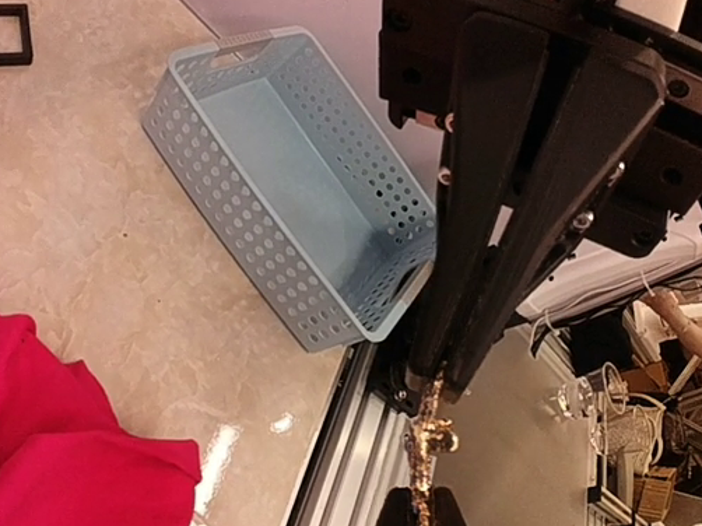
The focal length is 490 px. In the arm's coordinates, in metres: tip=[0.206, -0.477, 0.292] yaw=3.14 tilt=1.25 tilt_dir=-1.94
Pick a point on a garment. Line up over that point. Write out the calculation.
Garment: pixel (79, 504)
Going straight down, the gripper lands at: (123, 516)
Offset right in the image: about -0.028 m
Offset up in the image: about -0.001 m
Image right, in the arm's axes = (cos(yaw), sin(yaw)) = (cos(3.14), sin(3.14)) = (-1.000, 0.002)
Image up, in the arm's axes = (-sin(yaw), cos(yaw)) = (-0.002, -1.000)
Move = offset right * image right + offset up * image up = -0.028 * (-1.000, 0.002) + (-0.001) * (-0.002, -1.000) = (0.028, 0.001) m
Goal = tip + move = (0.206, -0.477) + (0.028, 0.001) = (0.234, -0.476) m
Length of the move = sqrt(0.028^2 + 0.001^2) = 0.028 m
Lined up already (within 0.02 m)? 0.028 >= 0.02, so no
